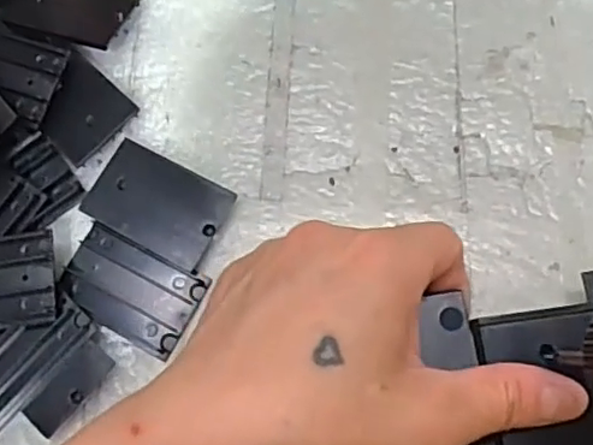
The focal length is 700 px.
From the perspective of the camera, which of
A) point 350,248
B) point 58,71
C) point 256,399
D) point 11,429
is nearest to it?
point 256,399

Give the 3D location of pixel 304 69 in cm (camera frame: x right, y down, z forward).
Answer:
(0.3, -6.5, 29.7)

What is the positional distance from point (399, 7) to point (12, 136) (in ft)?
0.57

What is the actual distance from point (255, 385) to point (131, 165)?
0.429 feet

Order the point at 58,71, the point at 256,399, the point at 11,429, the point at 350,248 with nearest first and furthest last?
the point at 256,399
the point at 350,248
the point at 11,429
the point at 58,71

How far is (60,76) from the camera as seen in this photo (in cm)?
28.5

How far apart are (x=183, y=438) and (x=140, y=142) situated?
5.80 inches

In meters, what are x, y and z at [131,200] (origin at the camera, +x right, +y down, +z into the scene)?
(-0.067, -0.009, 0.280)

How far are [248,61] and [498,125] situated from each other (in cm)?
10.7

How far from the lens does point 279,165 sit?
0.940ft

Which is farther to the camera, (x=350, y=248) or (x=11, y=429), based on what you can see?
(x=11, y=429)

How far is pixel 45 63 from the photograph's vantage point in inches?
11.14

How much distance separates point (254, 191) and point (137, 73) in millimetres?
76

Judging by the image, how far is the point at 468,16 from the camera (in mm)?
297

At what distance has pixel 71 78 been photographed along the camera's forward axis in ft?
0.94

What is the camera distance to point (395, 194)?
0.913ft

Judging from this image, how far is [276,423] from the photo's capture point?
176mm

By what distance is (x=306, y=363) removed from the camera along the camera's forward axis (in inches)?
7.30

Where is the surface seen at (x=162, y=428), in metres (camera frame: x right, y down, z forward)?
(-0.035, 0.053, 0.180)

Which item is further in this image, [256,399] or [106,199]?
[106,199]

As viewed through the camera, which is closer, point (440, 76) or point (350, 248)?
point (350, 248)

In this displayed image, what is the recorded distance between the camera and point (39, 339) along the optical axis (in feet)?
0.86

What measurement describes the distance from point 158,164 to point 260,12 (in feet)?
0.28
